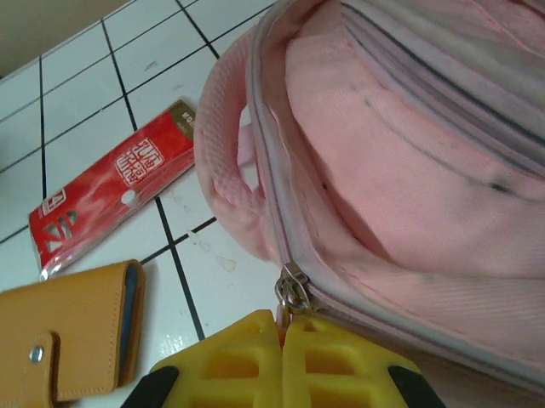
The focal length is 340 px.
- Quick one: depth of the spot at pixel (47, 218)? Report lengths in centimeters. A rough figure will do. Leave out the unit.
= 27
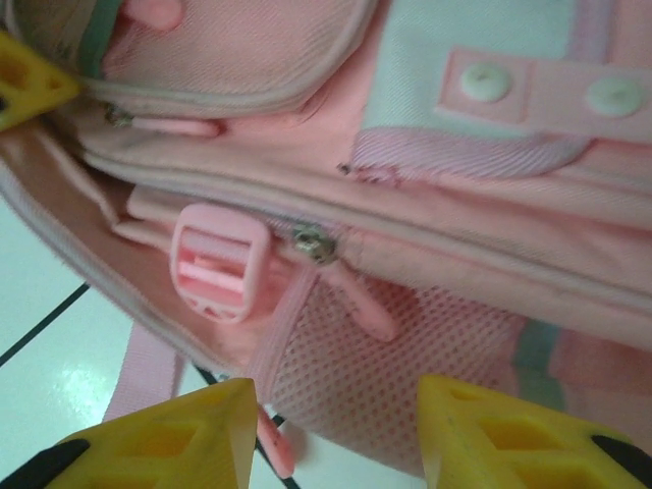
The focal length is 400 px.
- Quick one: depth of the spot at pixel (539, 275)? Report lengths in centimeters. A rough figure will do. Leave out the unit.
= 10
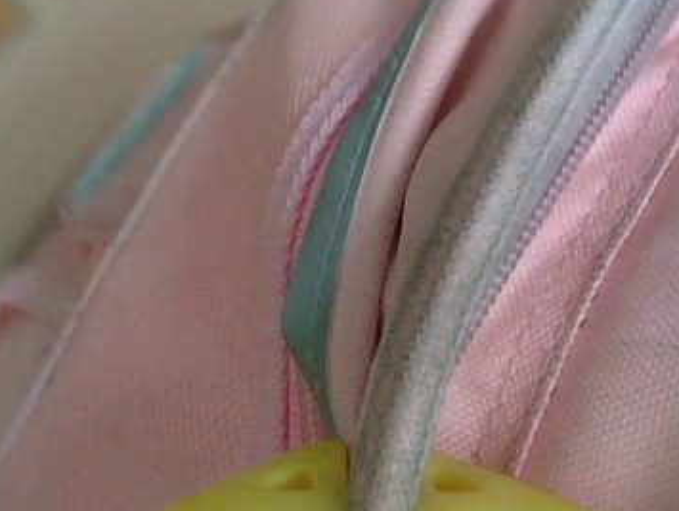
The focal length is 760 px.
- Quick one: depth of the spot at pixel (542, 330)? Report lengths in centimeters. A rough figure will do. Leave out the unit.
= 12
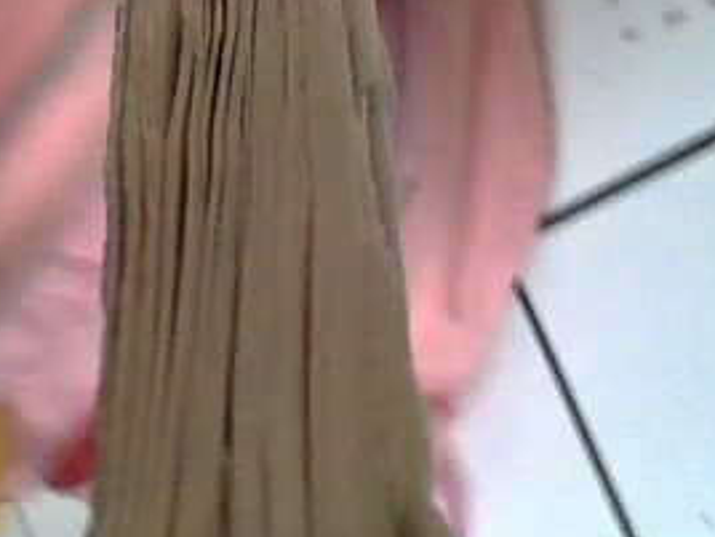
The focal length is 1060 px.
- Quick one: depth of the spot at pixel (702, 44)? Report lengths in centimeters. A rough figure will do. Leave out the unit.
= 25
